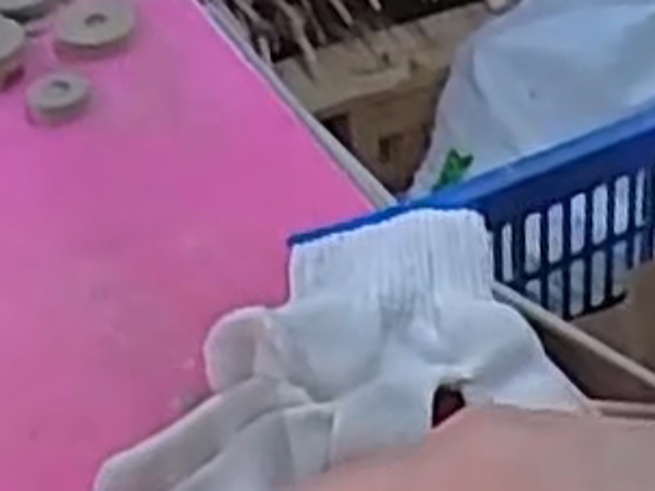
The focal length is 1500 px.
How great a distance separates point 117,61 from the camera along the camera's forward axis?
67.5 centimetres

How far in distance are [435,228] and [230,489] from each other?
12.7 centimetres

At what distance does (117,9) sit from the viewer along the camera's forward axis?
69.6 cm

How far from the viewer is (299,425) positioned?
0.475 m

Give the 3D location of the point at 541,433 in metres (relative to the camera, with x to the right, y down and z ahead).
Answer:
(0.044, 0.039, 0.311)

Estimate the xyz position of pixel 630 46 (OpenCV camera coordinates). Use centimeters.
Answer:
(28.5, -18.8, 139.1)

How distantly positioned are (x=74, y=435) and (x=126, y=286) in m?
0.070

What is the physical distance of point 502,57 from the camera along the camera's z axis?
1.432 metres

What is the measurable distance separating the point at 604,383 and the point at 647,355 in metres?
0.081

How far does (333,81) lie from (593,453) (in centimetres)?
123.5

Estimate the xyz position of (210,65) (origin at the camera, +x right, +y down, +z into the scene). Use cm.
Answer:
(-5.0, -7.9, 67.0)

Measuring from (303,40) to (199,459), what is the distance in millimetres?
1111

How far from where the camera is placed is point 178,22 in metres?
0.700

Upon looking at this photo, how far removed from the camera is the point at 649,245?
107.8 cm

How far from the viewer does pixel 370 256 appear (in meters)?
0.542

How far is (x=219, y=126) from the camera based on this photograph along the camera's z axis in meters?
0.635

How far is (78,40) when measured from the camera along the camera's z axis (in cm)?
68.2
